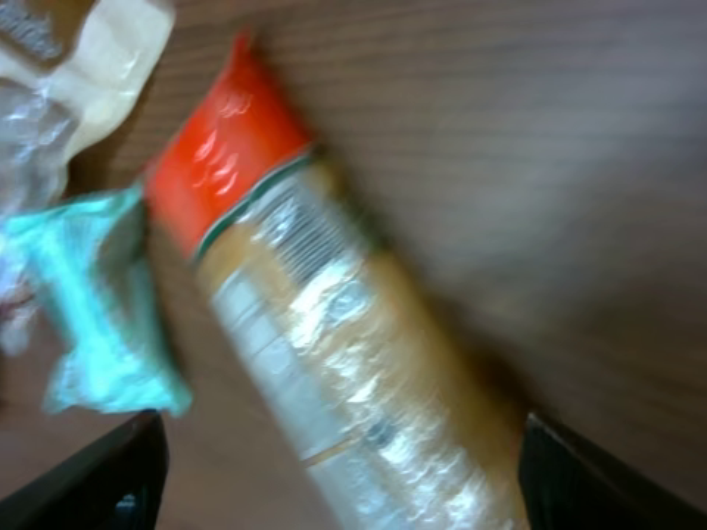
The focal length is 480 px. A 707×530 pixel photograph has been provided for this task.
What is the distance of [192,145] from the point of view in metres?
0.183

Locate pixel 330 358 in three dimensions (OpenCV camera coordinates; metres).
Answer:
(-0.008, 0.034, 0.175)

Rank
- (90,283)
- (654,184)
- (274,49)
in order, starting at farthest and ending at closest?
(90,283), (274,49), (654,184)

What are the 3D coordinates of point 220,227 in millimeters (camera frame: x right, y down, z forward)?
(-51, -14, 182)

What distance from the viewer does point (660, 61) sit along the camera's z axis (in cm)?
15.1

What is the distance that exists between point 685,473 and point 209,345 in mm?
218

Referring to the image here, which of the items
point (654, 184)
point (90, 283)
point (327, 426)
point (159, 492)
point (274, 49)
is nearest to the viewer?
point (159, 492)

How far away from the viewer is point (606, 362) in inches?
6.77

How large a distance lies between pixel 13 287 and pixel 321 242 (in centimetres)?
24.2

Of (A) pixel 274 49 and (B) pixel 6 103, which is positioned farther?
(B) pixel 6 103

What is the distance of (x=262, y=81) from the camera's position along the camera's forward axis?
18.7 cm

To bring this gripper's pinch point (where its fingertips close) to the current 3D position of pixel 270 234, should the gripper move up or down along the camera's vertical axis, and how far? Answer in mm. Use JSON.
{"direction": "up", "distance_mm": 45}

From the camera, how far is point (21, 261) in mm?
284

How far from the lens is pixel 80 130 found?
10.21 inches

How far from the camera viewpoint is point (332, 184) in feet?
0.593

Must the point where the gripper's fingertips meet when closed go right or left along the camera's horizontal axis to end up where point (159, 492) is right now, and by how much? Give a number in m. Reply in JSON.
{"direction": "left", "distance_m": 0.036}

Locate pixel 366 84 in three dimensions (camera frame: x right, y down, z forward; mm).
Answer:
(5, -75, 197)

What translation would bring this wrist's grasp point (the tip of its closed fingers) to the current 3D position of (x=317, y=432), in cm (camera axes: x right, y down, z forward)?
(-1.1, 3.0, 8.8)

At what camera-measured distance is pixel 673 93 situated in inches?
5.94

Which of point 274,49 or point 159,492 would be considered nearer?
point 159,492

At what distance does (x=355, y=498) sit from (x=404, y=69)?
0.167 meters

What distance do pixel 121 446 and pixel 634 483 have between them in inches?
3.00

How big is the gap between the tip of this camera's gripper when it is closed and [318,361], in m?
0.082

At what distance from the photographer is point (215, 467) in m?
0.276

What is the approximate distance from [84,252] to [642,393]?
258mm

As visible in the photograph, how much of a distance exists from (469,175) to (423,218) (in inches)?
0.97
